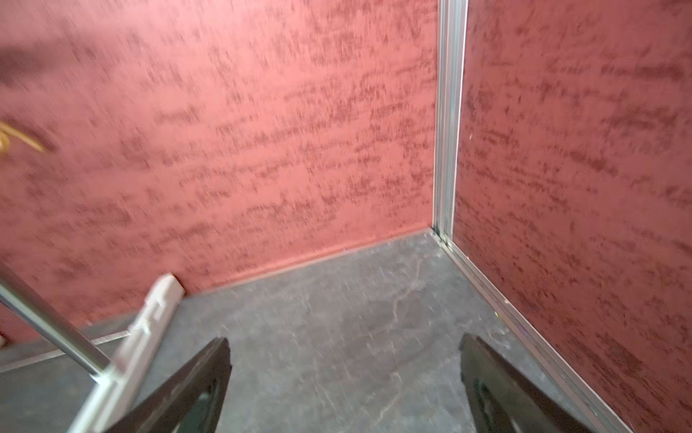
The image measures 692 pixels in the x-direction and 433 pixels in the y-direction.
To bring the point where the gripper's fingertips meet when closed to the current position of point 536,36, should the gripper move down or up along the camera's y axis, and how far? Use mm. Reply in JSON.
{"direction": "up", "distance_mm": 243}

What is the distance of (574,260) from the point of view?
0.996ft

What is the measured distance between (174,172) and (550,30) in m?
0.563

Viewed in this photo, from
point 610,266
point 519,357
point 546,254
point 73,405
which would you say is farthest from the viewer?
point 73,405

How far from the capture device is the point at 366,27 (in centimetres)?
39.0

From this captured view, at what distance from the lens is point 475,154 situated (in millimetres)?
436

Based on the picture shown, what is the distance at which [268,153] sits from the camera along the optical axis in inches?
17.57

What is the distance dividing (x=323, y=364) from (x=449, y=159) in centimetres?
41.7

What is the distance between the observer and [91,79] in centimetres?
34.8

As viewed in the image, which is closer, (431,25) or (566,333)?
(566,333)

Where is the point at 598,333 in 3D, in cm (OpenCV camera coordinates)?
(31.1, 13.7, 29.4)

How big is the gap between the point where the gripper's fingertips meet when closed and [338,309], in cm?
35.1

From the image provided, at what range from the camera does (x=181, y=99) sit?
15.02 inches

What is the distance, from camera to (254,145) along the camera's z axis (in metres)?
0.435

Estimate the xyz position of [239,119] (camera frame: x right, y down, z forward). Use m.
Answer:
(-0.174, -0.145, 0.410)

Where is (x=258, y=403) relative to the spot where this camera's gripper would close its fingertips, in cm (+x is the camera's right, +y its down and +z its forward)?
(-11.4, 19.2, 23.4)

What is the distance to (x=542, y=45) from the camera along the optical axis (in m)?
0.282

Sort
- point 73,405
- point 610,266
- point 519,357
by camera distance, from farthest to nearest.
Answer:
point 73,405, point 519,357, point 610,266

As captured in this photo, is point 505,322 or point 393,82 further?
point 393,82

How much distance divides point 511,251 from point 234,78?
519 millimetres

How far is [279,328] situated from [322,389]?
0.124 metres

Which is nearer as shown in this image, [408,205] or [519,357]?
[519,357]

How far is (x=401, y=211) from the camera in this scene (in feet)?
1.856

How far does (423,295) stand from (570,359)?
0.204 m

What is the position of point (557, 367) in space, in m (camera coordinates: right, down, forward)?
(0.294, 0.198, 0.331)

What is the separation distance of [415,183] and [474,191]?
4.76 inches

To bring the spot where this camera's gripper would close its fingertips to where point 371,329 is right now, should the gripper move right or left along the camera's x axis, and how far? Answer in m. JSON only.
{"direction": "right", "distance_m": 0.046}
